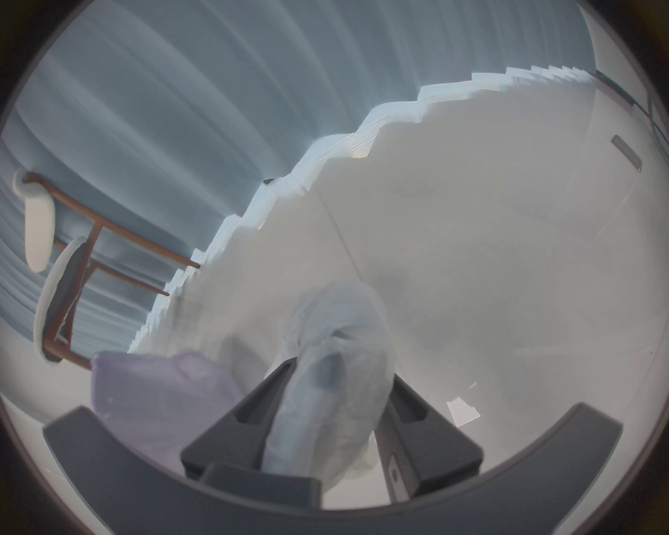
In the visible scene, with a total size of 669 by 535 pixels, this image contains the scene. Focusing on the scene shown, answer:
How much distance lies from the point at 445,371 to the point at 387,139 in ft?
1.380

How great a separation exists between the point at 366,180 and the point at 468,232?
7.89 inches

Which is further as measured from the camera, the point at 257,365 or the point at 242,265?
the point at 242,265

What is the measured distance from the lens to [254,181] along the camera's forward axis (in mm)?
467

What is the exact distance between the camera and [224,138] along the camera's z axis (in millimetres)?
350

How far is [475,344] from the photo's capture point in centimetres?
15.0

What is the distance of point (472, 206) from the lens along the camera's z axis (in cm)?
20.2

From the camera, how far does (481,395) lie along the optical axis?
0.127 m

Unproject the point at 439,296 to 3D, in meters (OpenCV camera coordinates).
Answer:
(0.121, 0.033, 0.188)

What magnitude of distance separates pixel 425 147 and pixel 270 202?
39.1cm

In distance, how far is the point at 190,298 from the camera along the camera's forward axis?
0.509 meters

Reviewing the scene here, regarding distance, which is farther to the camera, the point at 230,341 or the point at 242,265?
the point at 242,265

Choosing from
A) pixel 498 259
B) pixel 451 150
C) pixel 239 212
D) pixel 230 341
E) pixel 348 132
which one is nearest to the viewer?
pixel 498 259

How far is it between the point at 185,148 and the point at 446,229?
547 mm

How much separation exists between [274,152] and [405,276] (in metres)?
0.397

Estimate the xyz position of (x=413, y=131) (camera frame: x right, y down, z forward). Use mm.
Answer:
(165, -283, 302)

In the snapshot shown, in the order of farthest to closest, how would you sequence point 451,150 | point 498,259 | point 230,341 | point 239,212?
point 239,212, point 230,341, point 451,150, point 498,259

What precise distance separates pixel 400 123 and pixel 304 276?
15.74 inches

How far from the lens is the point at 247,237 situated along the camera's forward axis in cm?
44.9

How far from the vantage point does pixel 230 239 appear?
500 millimetres

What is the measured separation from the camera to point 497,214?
0.591ft

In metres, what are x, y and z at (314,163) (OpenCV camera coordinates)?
(-0.050, -0.266, 0.423)
